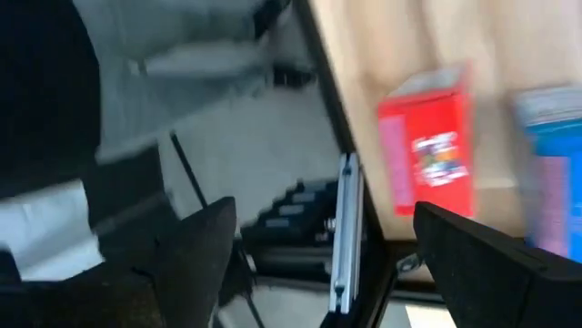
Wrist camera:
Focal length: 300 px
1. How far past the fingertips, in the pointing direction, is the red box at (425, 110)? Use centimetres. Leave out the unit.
5.9
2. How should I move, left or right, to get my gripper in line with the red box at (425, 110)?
right
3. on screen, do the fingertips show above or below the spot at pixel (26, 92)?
below
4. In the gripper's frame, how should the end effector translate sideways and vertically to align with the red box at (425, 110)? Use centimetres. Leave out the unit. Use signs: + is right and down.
(5.7, -2.8)
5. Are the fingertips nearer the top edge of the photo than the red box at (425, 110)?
no
